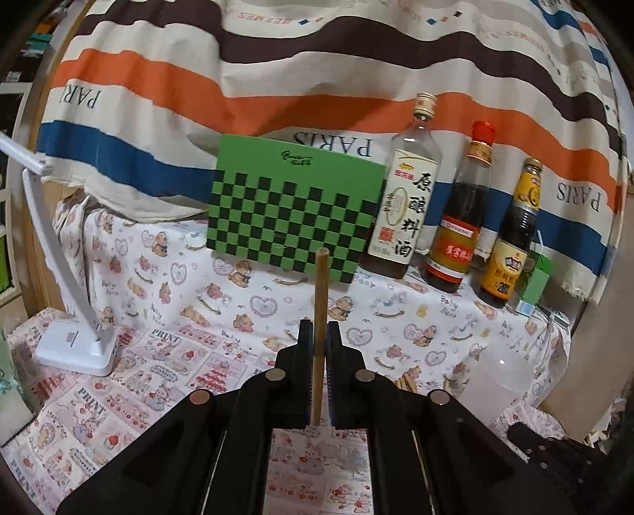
Q1. The spot at pixel (375, 185): less than 500 mm from camera? Yes or no?
A1. yes

Q2. How much distance separates the camera from the spot at pixel (397, 297)?
A2. about 291 mm

Q3. Distance between the spot at pixel (397, 297) and the spot at pixel (407, 92) please
A3. about 318 mm

Q4. Work out how far the spot at pixel (165, 329) is from the camera's viewpoint.
A4. about 312 mm

Q5. How far apart, point to point, are the spot at pixel (384, 226) and the spot at pixel (419, 193)?
A5. about 61 mm

Q6. What depth does the camera see the spot at pixel (407, 92) at?
A6. about 297 mm

